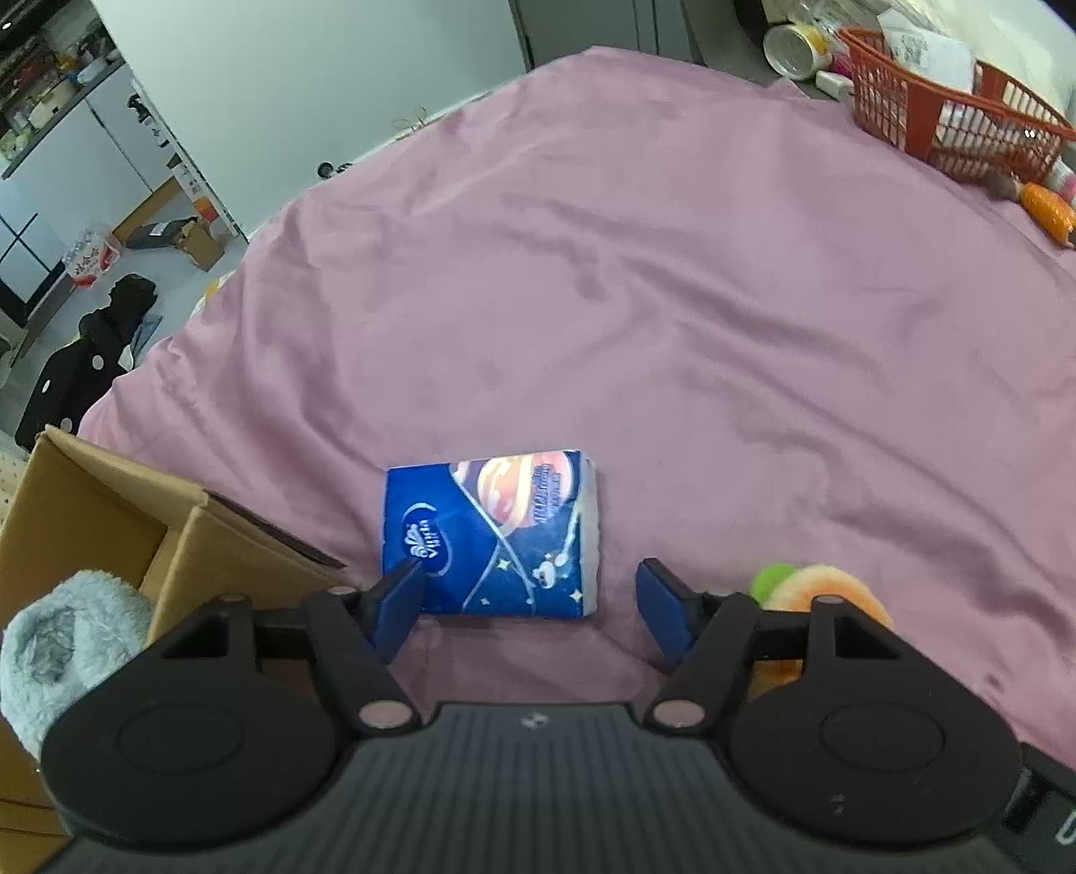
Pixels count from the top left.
In the real world, how wide is the blue tissue pack? [centimeters]
6.8 centimetres
Please tell me the depth of the blue tissue pack as seen from the camera. [centimeters]
14.9 centimetres
Work out how far the pink sheet seen at (797,344) is from the blue tissue pack seen at (502,535). [centimeters]
13.6 centimetres
For this image, determine the depth of the pink sheet. [centimeters]
17.7 centimetres
